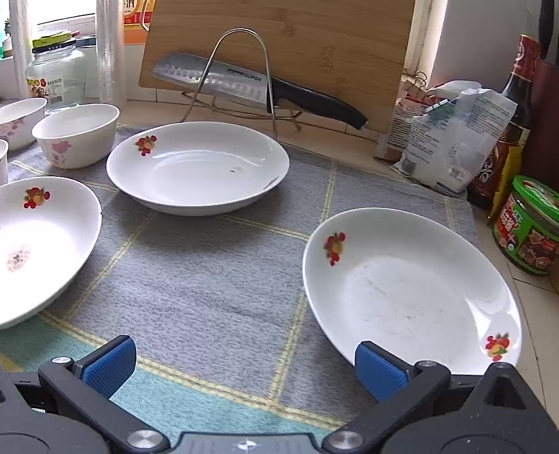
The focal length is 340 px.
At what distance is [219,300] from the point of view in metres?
0.228

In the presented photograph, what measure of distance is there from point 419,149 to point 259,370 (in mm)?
339

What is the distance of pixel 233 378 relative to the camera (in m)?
0.184

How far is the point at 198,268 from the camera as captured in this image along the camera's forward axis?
0.248m

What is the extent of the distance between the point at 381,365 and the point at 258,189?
246 mm

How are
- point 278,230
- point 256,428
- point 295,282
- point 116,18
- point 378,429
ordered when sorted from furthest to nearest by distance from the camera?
point 116,18 > point 278,230 > point 295,282 > point 256,428 > point 378,429

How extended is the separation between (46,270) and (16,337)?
6.0 cm

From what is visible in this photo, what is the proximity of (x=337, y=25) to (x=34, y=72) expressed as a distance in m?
0.479

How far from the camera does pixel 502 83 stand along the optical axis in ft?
1.305

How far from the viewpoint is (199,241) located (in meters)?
0.273

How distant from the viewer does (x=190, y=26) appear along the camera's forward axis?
1.312ft

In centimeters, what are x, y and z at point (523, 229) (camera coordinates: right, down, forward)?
(26.9, -0.5, 30.3)

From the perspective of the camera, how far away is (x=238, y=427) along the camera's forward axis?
0.160m

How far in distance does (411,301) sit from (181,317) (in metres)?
0.174

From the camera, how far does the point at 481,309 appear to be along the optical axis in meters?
0.237

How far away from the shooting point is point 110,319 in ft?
0.658

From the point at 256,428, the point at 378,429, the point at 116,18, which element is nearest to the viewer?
the point at 378,429

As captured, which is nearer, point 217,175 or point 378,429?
point 378,429

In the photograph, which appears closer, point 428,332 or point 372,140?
point 428,332

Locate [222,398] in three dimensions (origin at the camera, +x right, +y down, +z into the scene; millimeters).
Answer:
(-31, 96, 173)

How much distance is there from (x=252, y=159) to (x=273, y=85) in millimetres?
106

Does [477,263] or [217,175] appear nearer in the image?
[477,263]

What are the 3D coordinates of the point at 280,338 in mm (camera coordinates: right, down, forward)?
(2, 72, 212)
